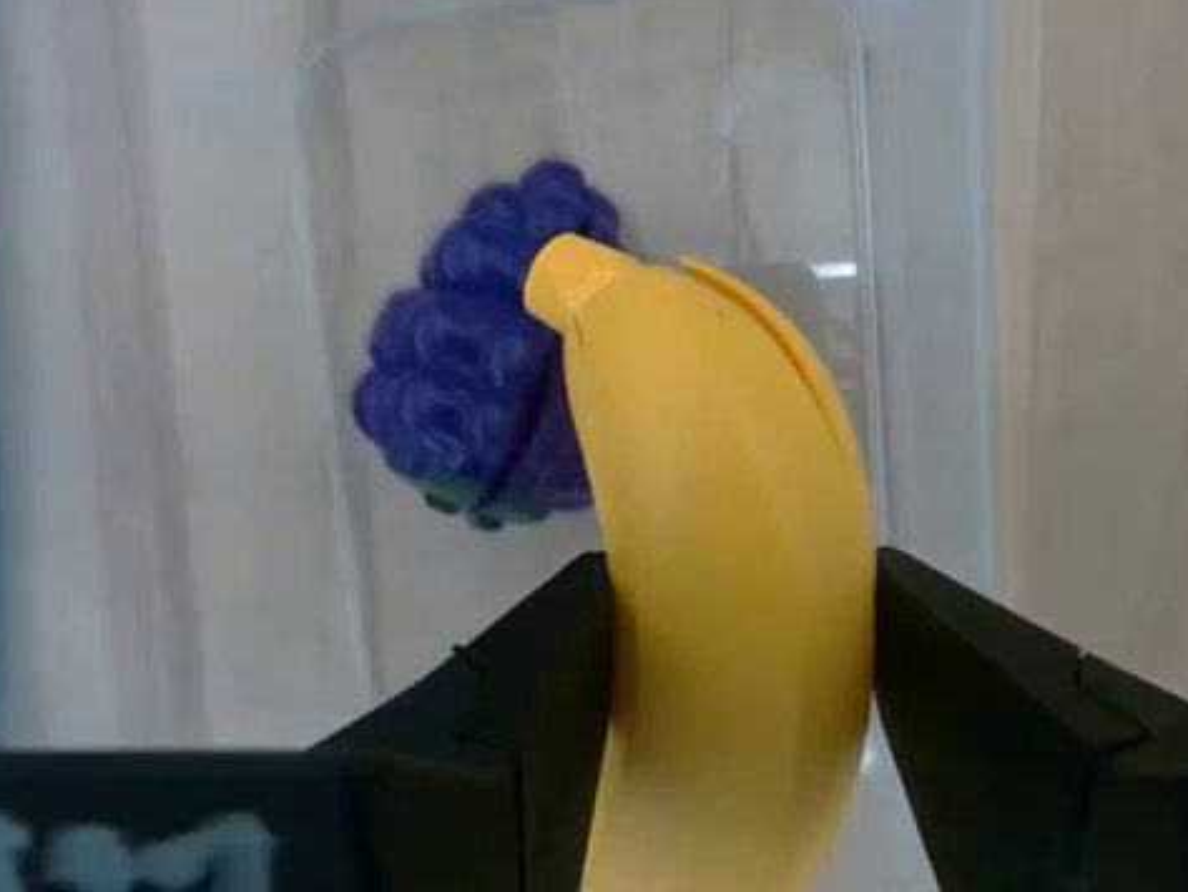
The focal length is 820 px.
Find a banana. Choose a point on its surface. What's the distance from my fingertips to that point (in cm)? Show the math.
Where the fingertips would meet: at (739, 582), depth ≈ 10.9 cm
Banana: at (709, 413), depth ≈ 8.4 cm
Ahead = object depth - fingertip depth = 8.4 - 10.9 = -2.5 cm
Right of the fingertips ≈ -0.5 cm
Down from the fingertips ≈ -2.2 cm
Straight-line distance = √(ahead² + right² + down²) = √((-2.5)² + (-0.5)² + (-2.2)²) = 3.4 cm
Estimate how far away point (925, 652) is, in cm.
8.4
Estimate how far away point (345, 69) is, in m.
0.169
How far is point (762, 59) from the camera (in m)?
0.158
